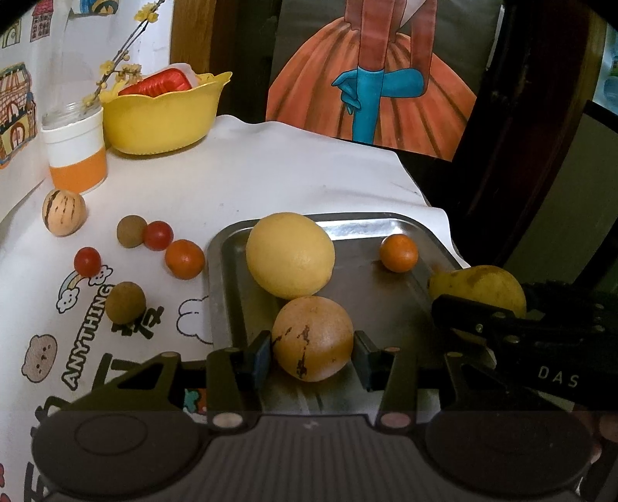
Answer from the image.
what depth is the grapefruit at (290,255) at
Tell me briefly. Maybe 16.9cm.
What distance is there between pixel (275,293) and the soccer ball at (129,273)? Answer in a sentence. I'd need a view that shows the soccer ball, and this one doesn't.
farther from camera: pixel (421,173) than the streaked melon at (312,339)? Yes.
